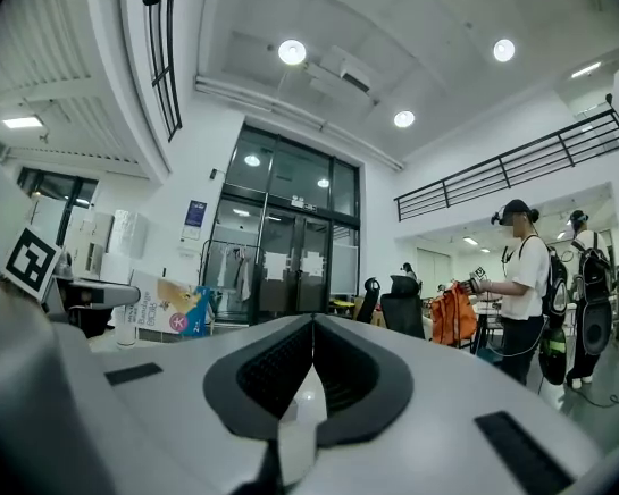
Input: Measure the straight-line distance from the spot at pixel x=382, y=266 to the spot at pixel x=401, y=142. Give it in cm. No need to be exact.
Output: 386
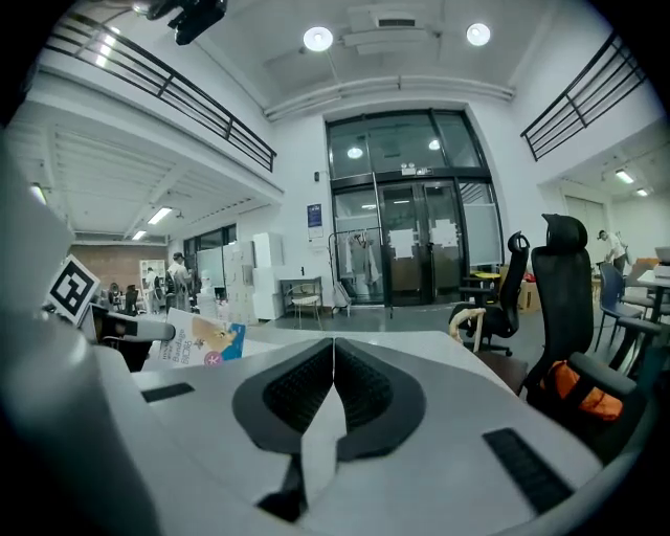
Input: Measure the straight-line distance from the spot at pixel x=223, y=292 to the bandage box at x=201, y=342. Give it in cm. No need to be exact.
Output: 477
